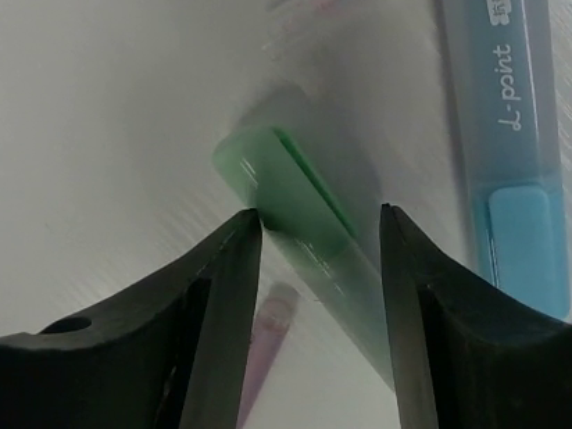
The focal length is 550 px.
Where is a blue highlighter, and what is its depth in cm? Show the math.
Pixel: (503, 143)
Edges: (450, 96), (554, 87)
Span in pixels = √((554 − 450)² + (96 − 87)²) = 104 px
True span ≈ 2.4 cm
Distance = focal length × true span ÷ span in pixels = 550 × 2.4 ÷ 104 = 12.7 cm
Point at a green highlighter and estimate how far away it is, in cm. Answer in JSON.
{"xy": [293, 206], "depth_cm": 14.5}
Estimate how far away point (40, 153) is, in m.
0.174
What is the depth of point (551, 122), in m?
0.132
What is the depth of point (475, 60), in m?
0.128
